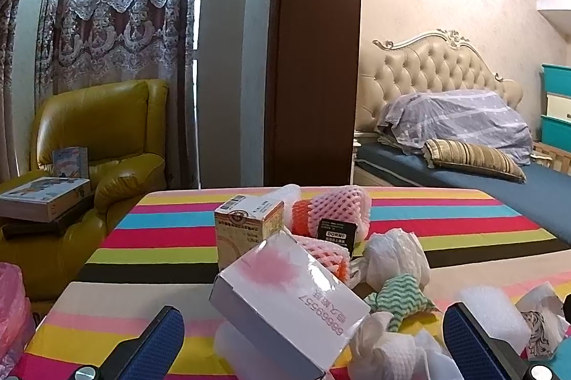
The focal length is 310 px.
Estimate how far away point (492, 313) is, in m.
0.21
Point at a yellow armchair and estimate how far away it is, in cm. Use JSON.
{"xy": [119, 120], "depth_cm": 129.4}
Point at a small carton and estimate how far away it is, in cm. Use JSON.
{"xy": [276, 295], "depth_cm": 18.8}
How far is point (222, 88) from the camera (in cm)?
150.4
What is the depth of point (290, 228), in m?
0.44
